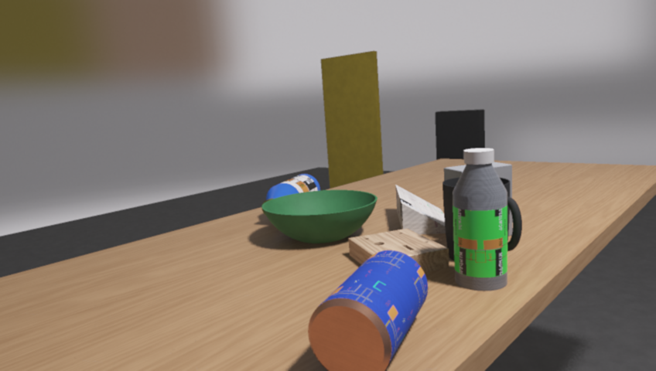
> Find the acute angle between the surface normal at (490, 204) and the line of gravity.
90°
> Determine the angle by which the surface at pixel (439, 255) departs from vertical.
0°
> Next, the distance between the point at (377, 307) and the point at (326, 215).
316 millimetres
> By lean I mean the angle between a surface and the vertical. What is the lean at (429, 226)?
0°
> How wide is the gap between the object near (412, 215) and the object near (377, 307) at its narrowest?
262 millimetres
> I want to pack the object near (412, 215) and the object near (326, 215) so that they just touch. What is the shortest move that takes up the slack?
36 millimetres
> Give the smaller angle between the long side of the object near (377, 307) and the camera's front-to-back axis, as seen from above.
25°
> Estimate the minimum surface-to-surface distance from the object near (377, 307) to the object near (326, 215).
196 millimetres
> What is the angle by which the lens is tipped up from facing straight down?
80°
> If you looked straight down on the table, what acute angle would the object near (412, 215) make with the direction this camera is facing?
5°
